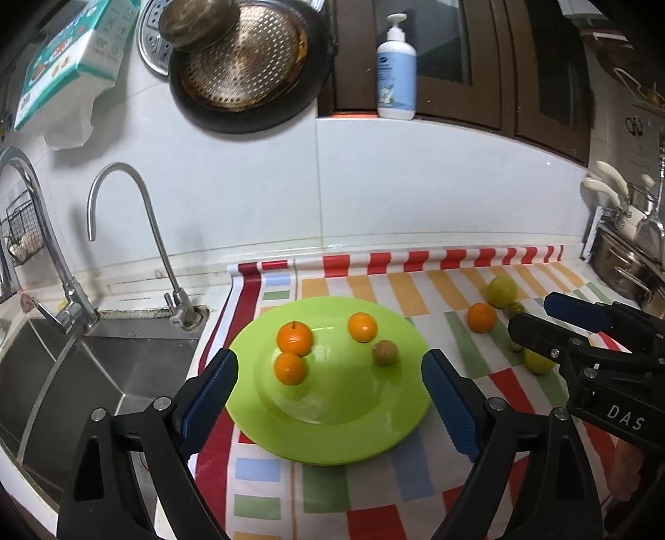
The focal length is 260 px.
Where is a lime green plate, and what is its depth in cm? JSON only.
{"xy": [333, 432], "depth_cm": 19.5}
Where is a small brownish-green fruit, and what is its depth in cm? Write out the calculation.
Location: (385, 352)
Opposite edges: (382, 339), (388, 366)
Span in pixels = sqrt((388 - 382)^2 + (366 - 339)^2) = 28 px
True span: about 2.9 cm
Distance = focal length * true span / span in pixels = 260 * 2.9 / 28 = 26.9 cm
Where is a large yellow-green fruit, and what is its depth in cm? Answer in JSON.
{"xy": [502, 290], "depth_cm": 31.3}
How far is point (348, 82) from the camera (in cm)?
32.2
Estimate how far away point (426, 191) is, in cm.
37.1
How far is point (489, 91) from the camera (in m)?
0.317
